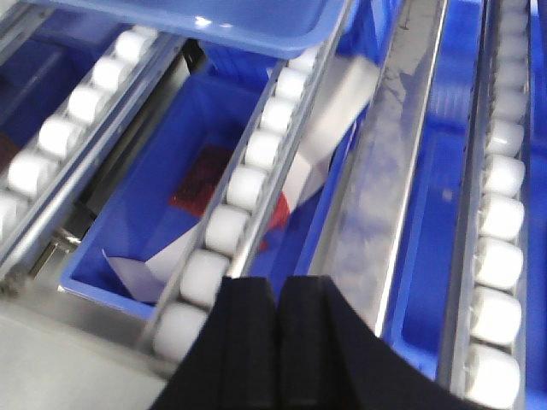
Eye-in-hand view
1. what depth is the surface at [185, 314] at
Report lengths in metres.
Approx. 0.249 m.
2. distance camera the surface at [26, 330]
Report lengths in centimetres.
Approx. 23.5 cm.
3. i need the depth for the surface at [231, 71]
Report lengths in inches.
Approx. 36.3 in.
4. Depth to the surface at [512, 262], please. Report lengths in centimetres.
Approx. 26.4 cm.
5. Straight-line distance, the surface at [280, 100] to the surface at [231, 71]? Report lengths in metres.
Approx. 0.622 m.
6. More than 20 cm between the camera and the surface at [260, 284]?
No.
